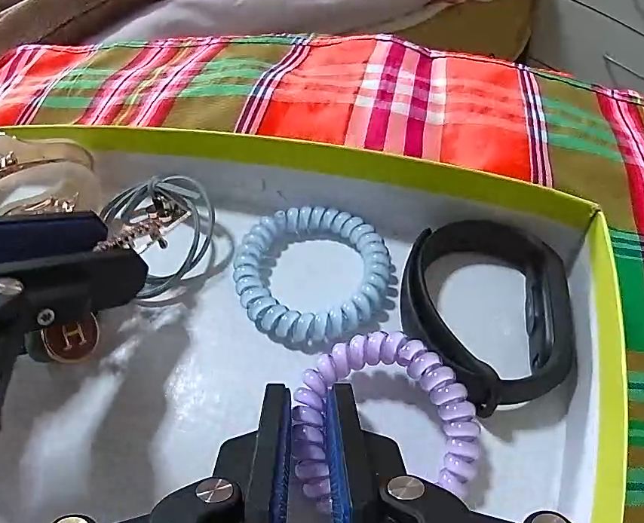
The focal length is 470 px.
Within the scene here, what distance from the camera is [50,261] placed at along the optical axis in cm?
10.8

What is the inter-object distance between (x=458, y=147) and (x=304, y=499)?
0.154 metres

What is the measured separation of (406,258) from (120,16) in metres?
0.433

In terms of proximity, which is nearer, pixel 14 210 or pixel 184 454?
pixel 184 454

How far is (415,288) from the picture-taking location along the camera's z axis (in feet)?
0.446

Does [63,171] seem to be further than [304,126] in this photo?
No

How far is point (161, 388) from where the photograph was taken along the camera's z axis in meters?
0.133

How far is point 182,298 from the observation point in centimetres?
15.4

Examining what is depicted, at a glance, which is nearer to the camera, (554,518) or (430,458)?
(554,518)

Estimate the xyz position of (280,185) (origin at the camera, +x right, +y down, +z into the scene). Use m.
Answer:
(-0.015, -0.028, 0.167)

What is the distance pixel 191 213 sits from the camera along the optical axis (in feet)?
0.579

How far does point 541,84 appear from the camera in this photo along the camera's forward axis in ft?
0.744

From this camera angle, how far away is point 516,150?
191 mm

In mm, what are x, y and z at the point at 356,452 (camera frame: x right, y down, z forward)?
(7, 38, 86)

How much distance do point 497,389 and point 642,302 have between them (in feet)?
0.279

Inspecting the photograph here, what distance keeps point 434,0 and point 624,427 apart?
656 mm

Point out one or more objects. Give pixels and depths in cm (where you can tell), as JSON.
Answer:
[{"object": "charm", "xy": [74, 339], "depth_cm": 13.6}, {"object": "blue coil hair tie", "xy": [311, 279]}, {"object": "purple coil hair tie", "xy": [428, 380]}, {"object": "black wristband", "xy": [489, 313], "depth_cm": 14.6}]

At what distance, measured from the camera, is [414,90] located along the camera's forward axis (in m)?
0.217
